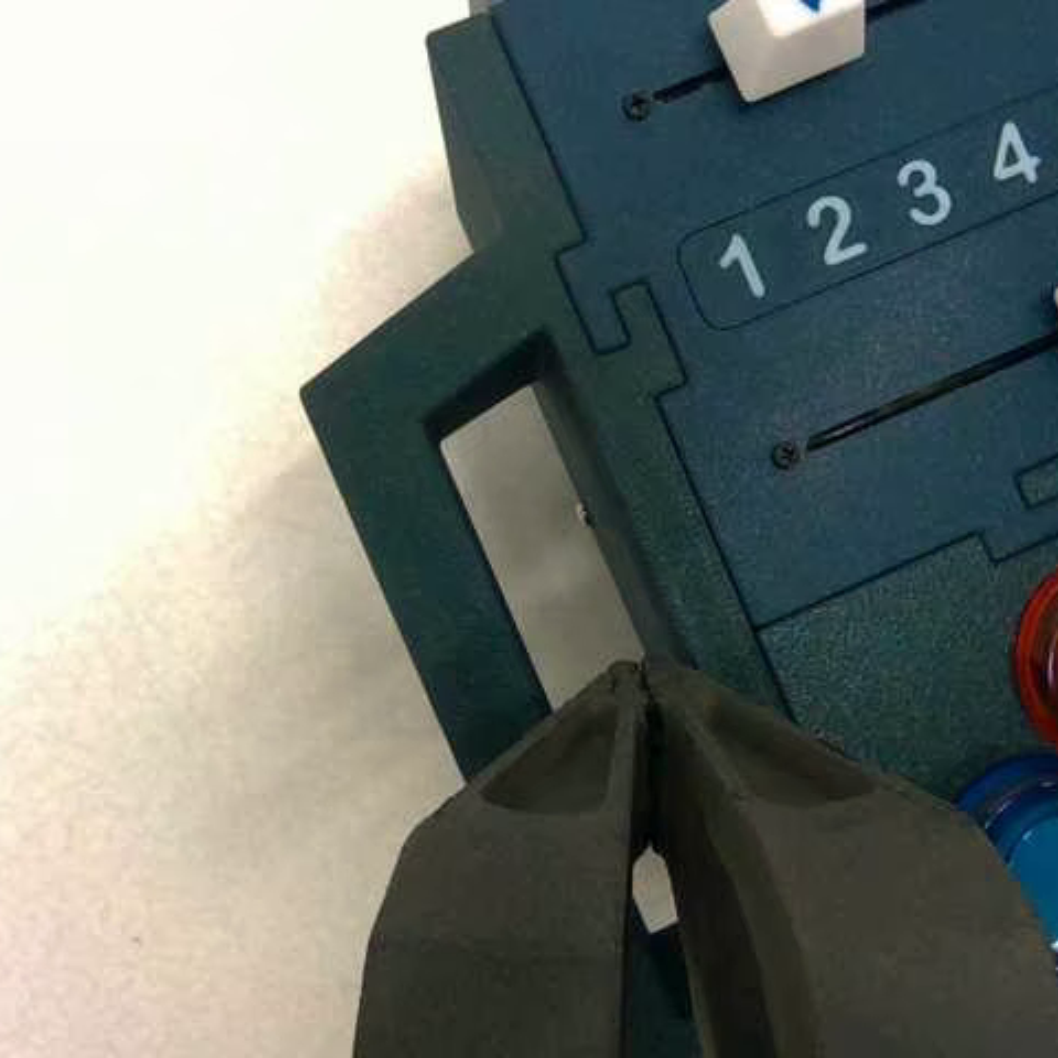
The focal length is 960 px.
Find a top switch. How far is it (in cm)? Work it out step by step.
Location: (816, 49)
Edge pixels: (721, 50), (862, 50)
Size in the image = 862 - 721 = 141 px
Actual size: about 2.0 cm
Distance from the camera = focal length * actual size / size in the image = 960 * 2.0 / 141 = 13.6 cm
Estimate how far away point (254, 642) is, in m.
0.219
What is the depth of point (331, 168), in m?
0.221
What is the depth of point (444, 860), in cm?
7.9
